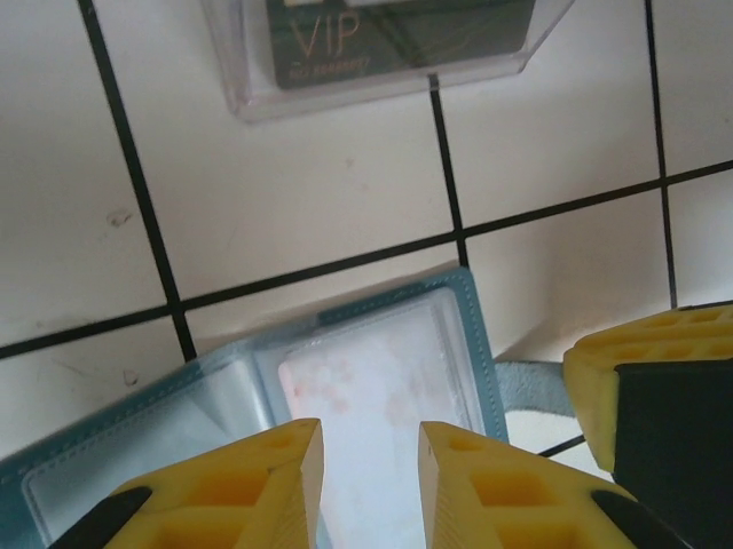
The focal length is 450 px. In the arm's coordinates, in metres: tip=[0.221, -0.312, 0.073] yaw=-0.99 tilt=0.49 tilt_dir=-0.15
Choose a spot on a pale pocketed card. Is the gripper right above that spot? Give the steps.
Pale pocketed card: at (378, 379)
Where the gripper would land: (313, 368)
Gap right in the picture ~ 0.021 m
Gap up in the picture ~ -0.006 m
Picture right, in the arm's axes = (cos(yaw), sin(yaw)) = (cos(-0.99), sin(-0.99)) = (0.549, -0.836)
Picture up, in the arm's axes = (-sin(yaw), cos(yaw)) = (0.836, 0.549)
Move = gap right * picture right + gap up * picture up = 0.021 * (0.549, -0.836) + (-0.006) * (0.836, 0.549) = (0.007, -0.021) m
Goal = tip + move = (0.221, -0.312) + (0.007, -0.021) = (0.228, -0.333) m
Length of the move = sqrt(0.007**2 + (-0.021)**2) = 0.022 m
Lined up (within 0.02 m)? 0.022 >= 0.02, so no
